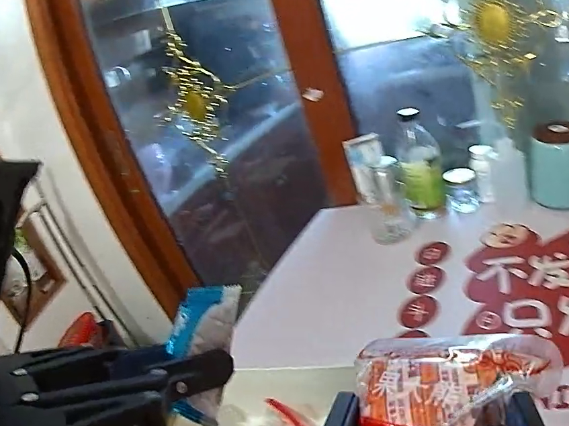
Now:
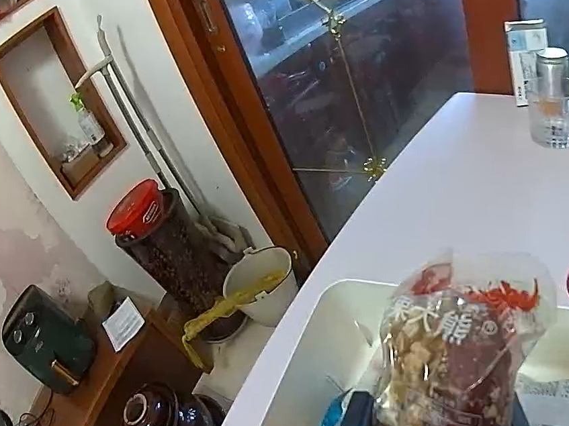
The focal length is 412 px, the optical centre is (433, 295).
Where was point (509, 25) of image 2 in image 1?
[347, 144]
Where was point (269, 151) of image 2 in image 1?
[186, 281]
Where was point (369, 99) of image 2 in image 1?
[258, 226]
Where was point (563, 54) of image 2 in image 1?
[391, 160]
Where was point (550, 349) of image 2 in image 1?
hidden
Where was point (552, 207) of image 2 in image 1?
[382, 294]
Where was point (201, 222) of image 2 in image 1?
[137, 349]
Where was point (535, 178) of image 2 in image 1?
[372, 273]
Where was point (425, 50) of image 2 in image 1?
[294, 177]
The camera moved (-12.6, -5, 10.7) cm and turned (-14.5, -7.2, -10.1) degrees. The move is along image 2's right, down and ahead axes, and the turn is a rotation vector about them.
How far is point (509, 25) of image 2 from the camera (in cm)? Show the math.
Match in image 1: (347, 144)
Lens distortion: too large to triangulate
Depth ≈ 53.5 cm
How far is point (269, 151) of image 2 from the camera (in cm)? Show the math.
Match in image 1: (186, 281)
Lens distortion: too large to triangulate
Depth ≈ 104.6 cm
